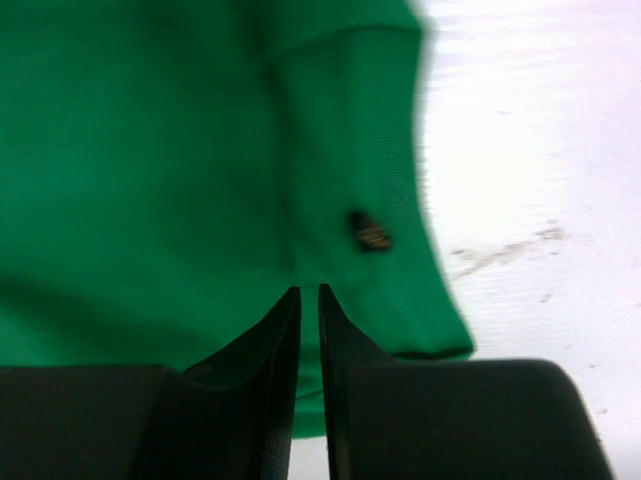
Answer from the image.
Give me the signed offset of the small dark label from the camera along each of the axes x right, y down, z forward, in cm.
1.8, -0.4, 14.3
